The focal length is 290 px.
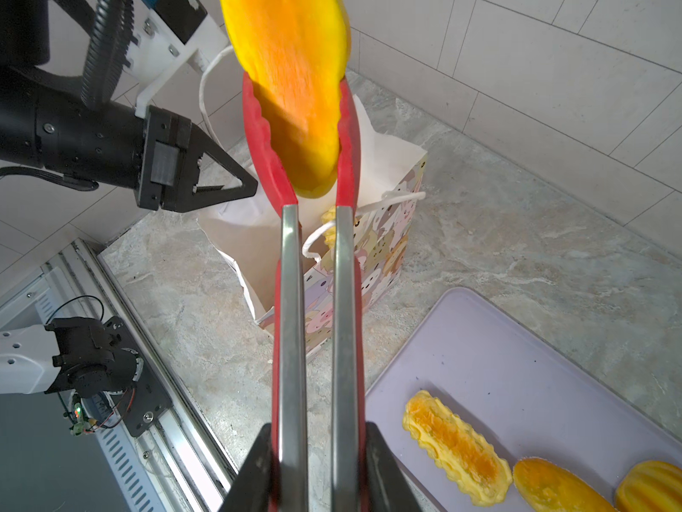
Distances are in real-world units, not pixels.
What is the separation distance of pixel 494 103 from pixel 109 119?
0.619 metres

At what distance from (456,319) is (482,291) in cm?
6.8

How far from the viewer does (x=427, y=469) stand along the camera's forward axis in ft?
1.271

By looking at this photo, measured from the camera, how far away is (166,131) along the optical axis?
19.5cm

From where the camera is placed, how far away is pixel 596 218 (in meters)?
0.545

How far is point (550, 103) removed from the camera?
1.723 ft

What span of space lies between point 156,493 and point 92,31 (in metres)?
0.510

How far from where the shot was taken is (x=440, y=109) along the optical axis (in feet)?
2.197

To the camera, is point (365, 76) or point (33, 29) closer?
point (33, 29)

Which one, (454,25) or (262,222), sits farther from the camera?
(454,25)

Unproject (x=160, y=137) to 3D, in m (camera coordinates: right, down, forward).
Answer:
(-0.126, -0.076, 0.195)

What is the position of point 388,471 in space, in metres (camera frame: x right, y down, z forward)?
(0.011, 0.048, 0.066)

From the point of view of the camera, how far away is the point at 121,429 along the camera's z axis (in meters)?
0.414

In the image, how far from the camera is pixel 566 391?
42.4 centimetres

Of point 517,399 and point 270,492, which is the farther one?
point 517,399

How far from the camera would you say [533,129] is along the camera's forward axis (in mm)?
566

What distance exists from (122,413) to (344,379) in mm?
531

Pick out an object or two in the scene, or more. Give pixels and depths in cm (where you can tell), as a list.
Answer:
- oval bun (553,487): 33.4 cm
- ribbed bun (660,487)
